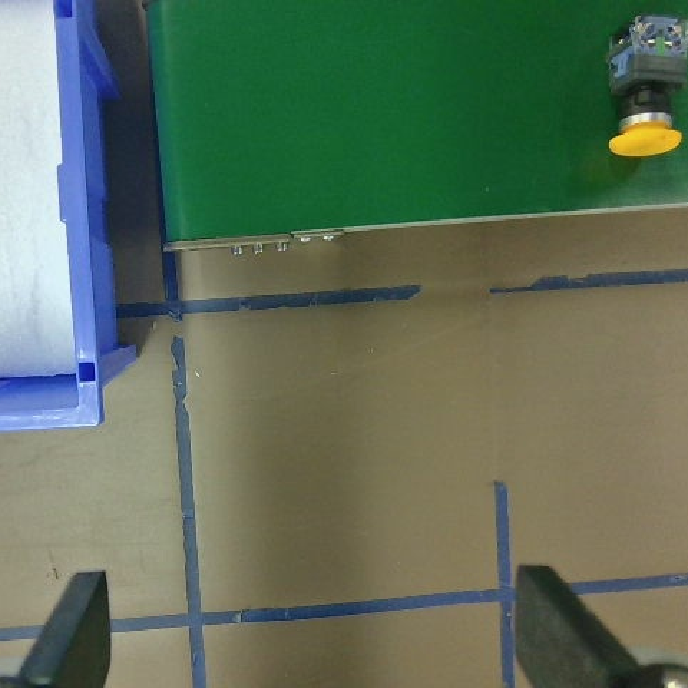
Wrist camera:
Viewed through the wrist-mounted camera, the yellow-capped button is displaced vertically from the gripper's boresight by 0.158 m up.
Looking down the gripper's axis, the fingertips are behind the yellow-capped button by 0.263 m.
To reach the yellow-capped button, the hand has to go right.
